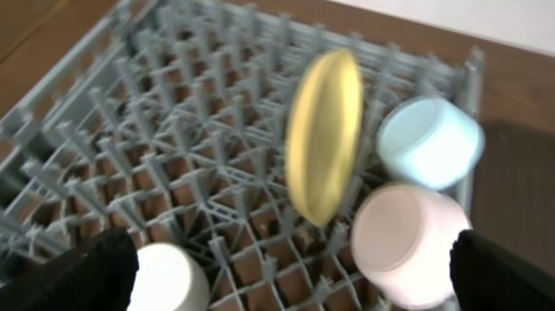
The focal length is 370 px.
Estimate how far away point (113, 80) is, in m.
0.531
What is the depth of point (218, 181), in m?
0.463
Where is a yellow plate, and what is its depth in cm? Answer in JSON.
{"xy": [326, 163], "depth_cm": 42.3}
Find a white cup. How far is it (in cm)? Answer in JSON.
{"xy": [431, 134], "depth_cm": 38.7}
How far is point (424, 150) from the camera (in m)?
0.386
